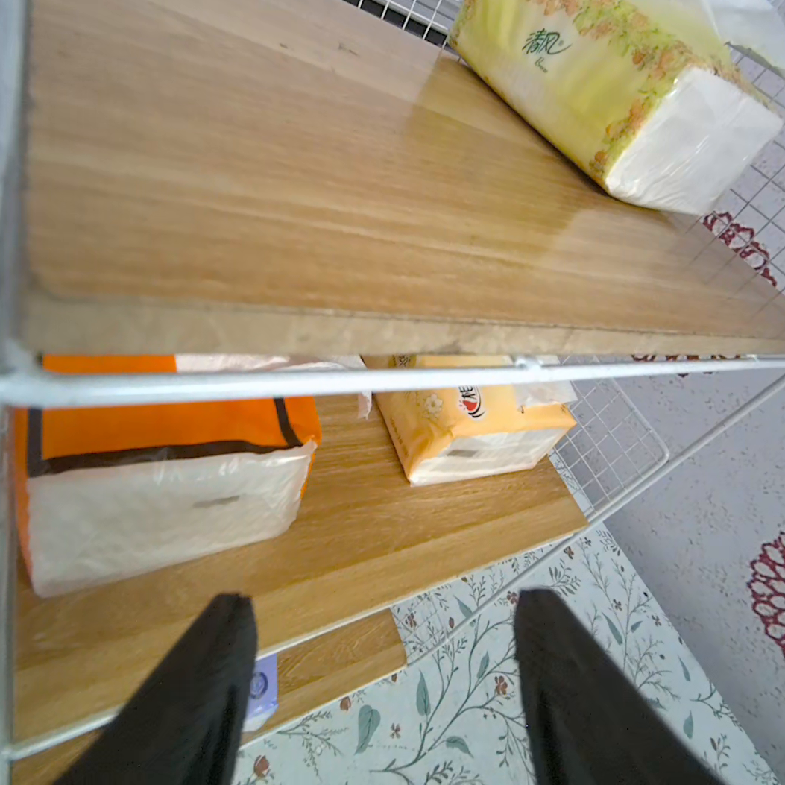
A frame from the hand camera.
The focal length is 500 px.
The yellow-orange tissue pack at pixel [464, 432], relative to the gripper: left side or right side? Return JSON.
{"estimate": "right"}
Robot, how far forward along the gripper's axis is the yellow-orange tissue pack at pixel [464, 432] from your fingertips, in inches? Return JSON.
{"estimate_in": 5.5}
